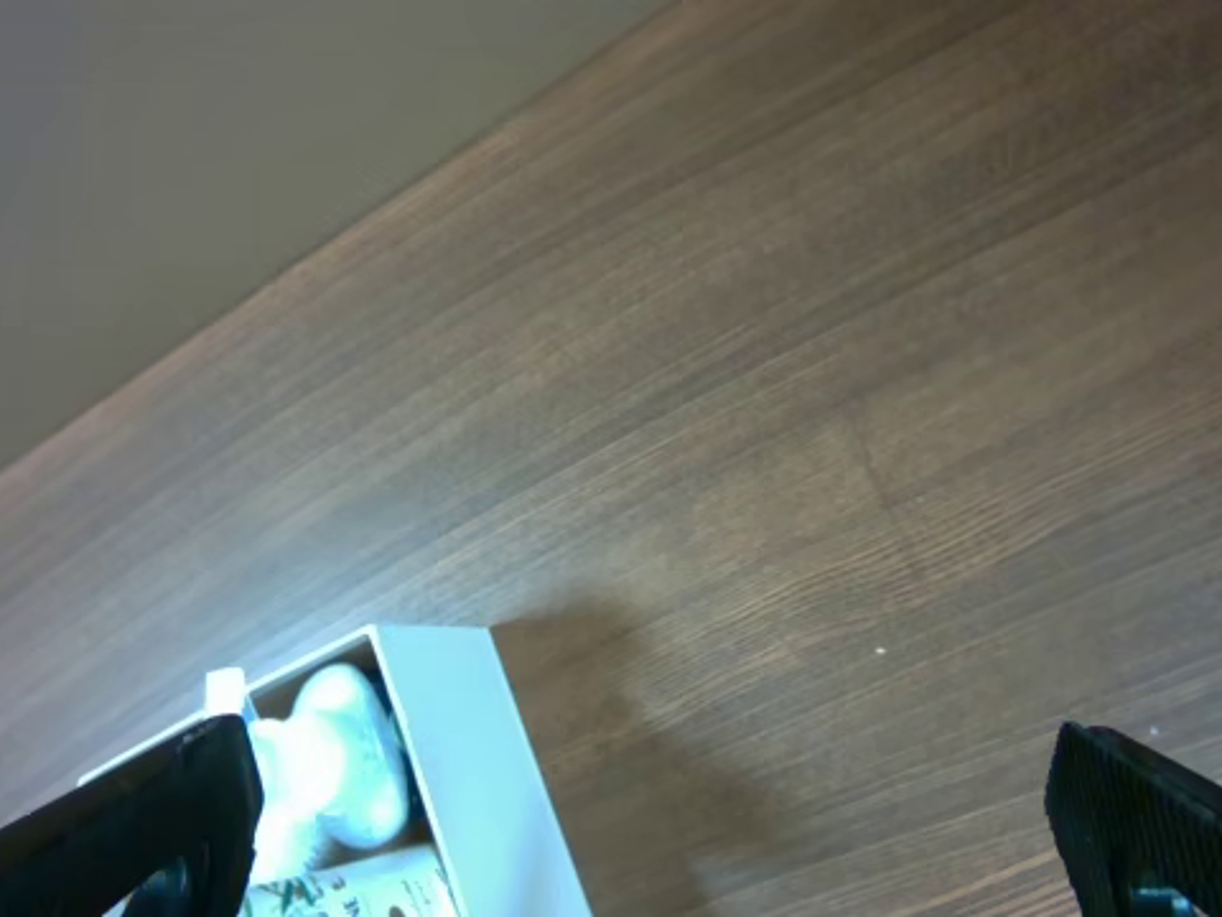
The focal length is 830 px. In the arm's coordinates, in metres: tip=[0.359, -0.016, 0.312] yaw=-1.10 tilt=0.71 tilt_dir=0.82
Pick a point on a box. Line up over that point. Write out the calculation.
Box: pixel (497, 839)
Spot straight below the gripper: (866, 678)
Gap right in the image ≈ -0.161 m
Gap up in the image ≈ -0.072 m
Image right, in the arm's axes = (cos(yaw), sin(yaw)) = (cos(-1.10), sin(-1.10)) = (0.454, -0.891)
Image up, in the arm's axes = (-sin(yaw), cos(yaw)) = (0.891, 0.454)
Move = gap right × image right + gap up × image up = -0.161 × (0.454, -0.891) + (-0.072) × (0.891, 0.454) = (-0.137, 0.111) m
Goal = tip + move = (0.359, -0.016) + (-0.137, 0.111) = (0.222, 0.095) m
Distance to move = √((-0.137)² + 0.111²) = 0.176 m
Lined up already (within 0.02 m)? 0.176 ≥ 0.02, so no
